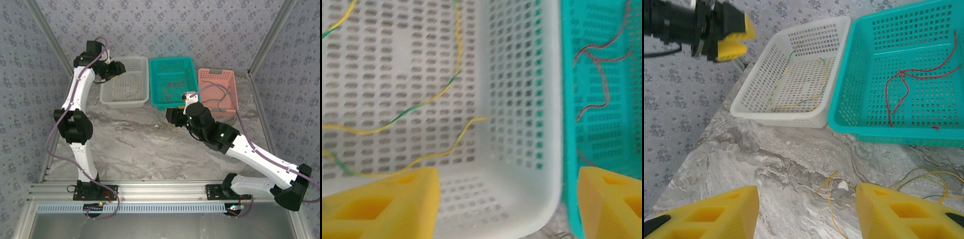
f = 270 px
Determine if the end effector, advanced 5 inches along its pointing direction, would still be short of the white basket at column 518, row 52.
Yes

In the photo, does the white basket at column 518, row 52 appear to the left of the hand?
No

